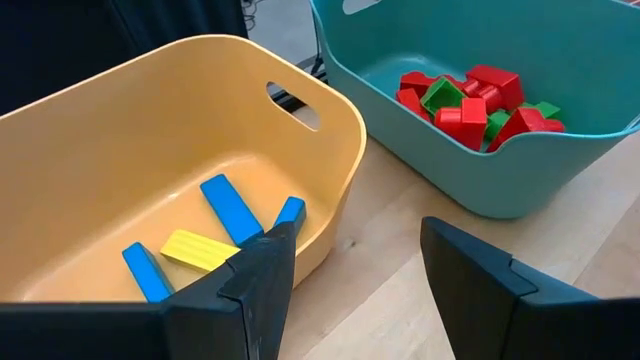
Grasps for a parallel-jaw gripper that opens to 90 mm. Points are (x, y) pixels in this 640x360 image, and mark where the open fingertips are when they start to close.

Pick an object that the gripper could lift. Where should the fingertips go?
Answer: [[127, 292], [173, 260]]

